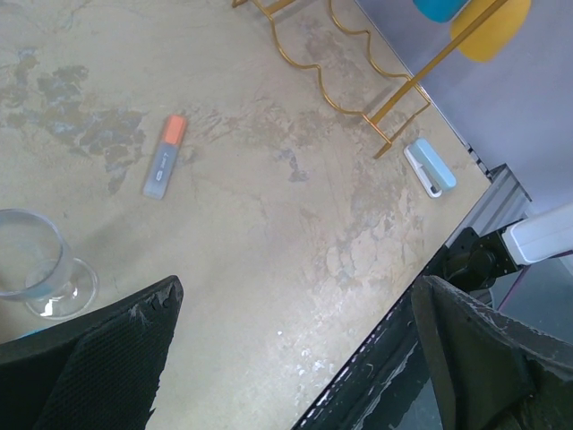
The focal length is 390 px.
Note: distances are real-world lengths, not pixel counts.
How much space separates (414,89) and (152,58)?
0.475 metres

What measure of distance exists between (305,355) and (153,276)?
0.718 ft

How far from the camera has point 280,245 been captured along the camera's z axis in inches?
21.37

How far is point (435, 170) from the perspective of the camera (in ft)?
2.086

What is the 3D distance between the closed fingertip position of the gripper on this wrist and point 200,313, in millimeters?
363

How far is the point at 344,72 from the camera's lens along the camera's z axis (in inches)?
26.66

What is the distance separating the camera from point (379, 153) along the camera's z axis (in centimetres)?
65.1

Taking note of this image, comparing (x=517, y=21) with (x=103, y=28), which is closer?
(x=517, y=21)

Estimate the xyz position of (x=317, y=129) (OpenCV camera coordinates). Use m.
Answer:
(0.051, -0.138, 0.622)

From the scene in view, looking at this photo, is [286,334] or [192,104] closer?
[286,334]

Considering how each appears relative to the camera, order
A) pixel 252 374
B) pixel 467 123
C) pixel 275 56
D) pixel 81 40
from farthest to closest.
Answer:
pixel 467 123, pixel 275 56, pixel 81 40, pixel 252 374

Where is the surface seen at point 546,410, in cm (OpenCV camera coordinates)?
(4.8, 3.6, 6.6)

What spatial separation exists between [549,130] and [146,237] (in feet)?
2.281

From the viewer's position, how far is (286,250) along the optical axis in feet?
1.783

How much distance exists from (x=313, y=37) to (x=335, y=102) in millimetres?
127

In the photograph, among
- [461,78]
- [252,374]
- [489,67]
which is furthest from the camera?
[461,78]

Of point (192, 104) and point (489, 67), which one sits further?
point (489, 67)

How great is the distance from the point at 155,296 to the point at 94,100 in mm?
459

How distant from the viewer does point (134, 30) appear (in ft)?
1.820

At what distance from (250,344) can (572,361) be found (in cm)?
45.6

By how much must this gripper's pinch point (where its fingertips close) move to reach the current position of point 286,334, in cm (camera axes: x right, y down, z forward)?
(-0.6, 13.2, 36.3)

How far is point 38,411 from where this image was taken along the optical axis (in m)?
0.078

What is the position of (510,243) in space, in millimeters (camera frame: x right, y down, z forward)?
(300, 38, 484)

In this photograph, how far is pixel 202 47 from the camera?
1.927ft

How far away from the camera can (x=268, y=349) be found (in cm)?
49.6

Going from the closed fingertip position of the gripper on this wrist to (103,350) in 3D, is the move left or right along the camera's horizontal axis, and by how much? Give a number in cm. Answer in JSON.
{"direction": "left", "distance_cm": 5.2}

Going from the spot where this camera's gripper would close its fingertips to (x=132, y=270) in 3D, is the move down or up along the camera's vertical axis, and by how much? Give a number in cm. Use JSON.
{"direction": "down", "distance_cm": 3.8}
